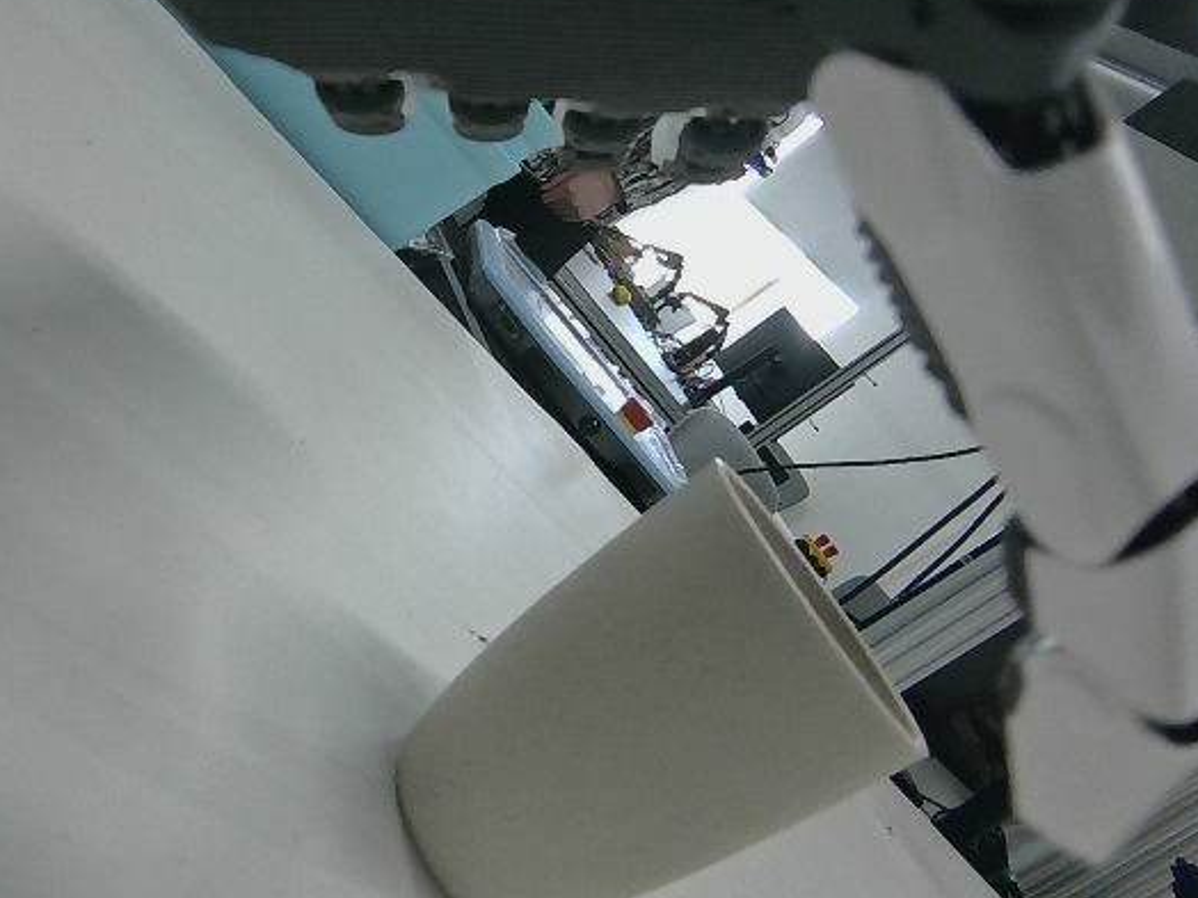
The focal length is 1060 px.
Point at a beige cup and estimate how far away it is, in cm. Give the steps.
Position in the image: (684, 700)
Edge pixels: (538, 602), (718, 857)
Apparent span = √((718 - 538)² + (857 - 602)²) = 312 px
True span ≈ 6.6 cm
Distance = focal length · true span / apparent span = 1060 · 6.6 / 312 = 22.4 cm
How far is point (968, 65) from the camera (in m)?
0.07
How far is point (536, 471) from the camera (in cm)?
57.9
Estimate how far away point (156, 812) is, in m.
0.18
